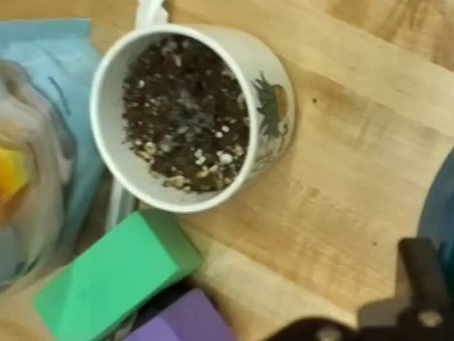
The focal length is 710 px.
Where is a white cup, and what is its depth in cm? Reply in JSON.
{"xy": [255, 65], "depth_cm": 30.0}
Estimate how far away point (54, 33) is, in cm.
34.4
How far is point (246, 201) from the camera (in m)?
0.36
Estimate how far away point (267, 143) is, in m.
0.30
